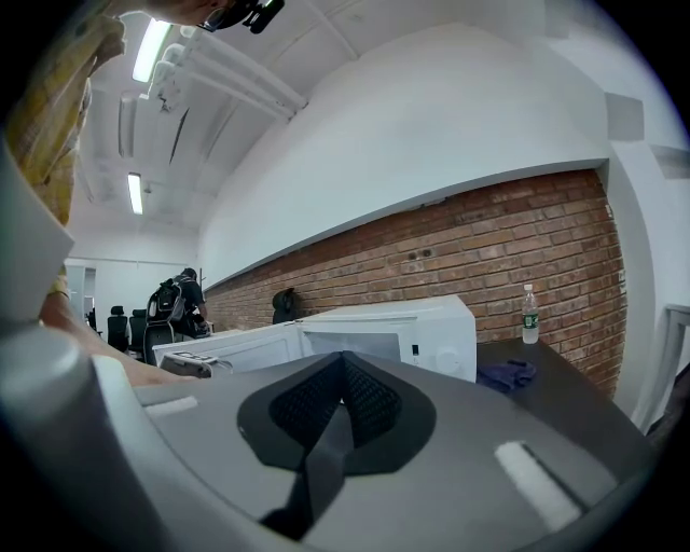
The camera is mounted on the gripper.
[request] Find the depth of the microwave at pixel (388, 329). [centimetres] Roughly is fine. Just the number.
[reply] 32
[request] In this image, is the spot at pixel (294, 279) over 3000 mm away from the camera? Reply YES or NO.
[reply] NO.
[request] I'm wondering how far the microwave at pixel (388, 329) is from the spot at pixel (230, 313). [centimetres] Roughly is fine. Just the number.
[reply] 257
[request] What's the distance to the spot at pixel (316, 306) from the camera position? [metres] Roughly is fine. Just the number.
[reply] 1.10
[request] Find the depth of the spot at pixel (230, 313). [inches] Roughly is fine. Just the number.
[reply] 82
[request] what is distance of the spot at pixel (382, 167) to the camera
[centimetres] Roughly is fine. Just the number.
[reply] 71
